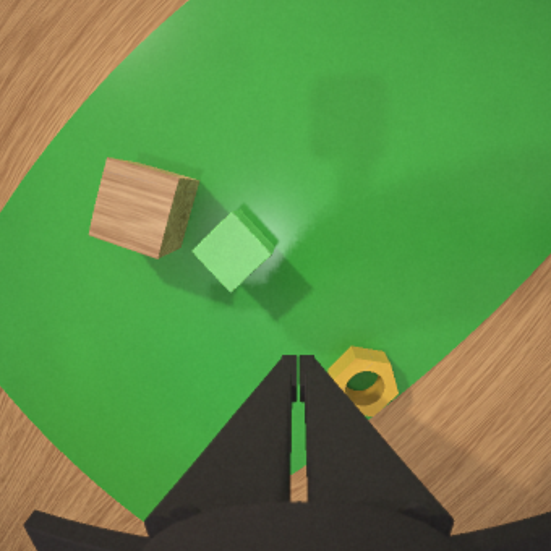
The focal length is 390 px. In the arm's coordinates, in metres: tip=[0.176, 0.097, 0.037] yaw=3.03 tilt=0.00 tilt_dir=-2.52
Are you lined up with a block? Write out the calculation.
Block: pixel (234, 250)
Spot straight below the gripper: (297, 321)
Offset right in the image ≈ -0.029 m
Offset up in the image ≈ 0.041 m
Image right, in the arm's axes = (cos(yaw), sin(yaw)) = (cos(3.03), sin(3.03)) = (-0.994, 0.111)
Image up, in the arm's axes = (-sin(yaw), cos(yaw)) = (-0.111, -0.994)
Move = offset right × image right + offset up × image up = -0.029 × (-0.994, 0.111) + 0.041 × (-0.111, -0.994) = (0.024, -0.044) m
Goal = tip + move = (0.176, 0.097) + (0.024, -0.044) = (0.200, 0.053) m
Distance to move = √(0.024² + (-0.044)²) = 0.050 m
Lined up (within 0.02 m)? 0.050 ≥ 0.02, so no
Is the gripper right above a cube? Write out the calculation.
Cube: pixel (143, 208)
Spot straight below the gripper: (297, 321)
Offset right in the image ≈ -0.066 m
Offset up in the image ≈ 0.060 m
Image right, in the arm's axes = (cos(yaw), sin(yaw)) = (cos(3.03), sin(3.03)) = (-0.994, 0.111)
Image up, in the arm's axes = (-sin(yaw), cos(yaw)) = (-0.111, -0.994)
Move = offset right × image right + offset up × image up = -0.066 × (-0.994, 0.111) + 0.060 × (-0.111, -0.994) = (0.059, -0.067) m
Goal = tip + move = (0.176, 0.097) + (0.059, -0.067) = (0.235, 0.030) m
Distance to move = √(0.059² + (-0.067)²) = 0.089 m
Lined up (within 0.02 m)? 0.089 ≥ 0.02, so no
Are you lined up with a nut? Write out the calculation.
Nut: pixel (378, 389)
Spot straight below the gripper: (297, 321)
Offset right in the image ≈ 0.043 m
Offset up in the image ≈ -0.037 m
Image right, in the arm's axes = (cos(yaw), sin(yaw)) = (cos(3.03), sin(3.03)) = (-0.994, 0.111)
Image up, in the arm's axes = (-sin(yaw), cos(yaw)) = (-0.111, -0.994)
Move = offset right × image right + offset up × image up = 0.043 × (-0.994, 0.111) + (-0.037) × (-0.111, -0.994) = (-0.039, 0.042) m
Goal = tip + move = (0.176, 0.097) + (-0.039, 0.042) = (0.137, 0.139) m
Distance to move = √((-0.039)² + 0.042²) = 0.057 m
Lined up (within 0.02 m)? 0.057 ≥ 0.02, so no
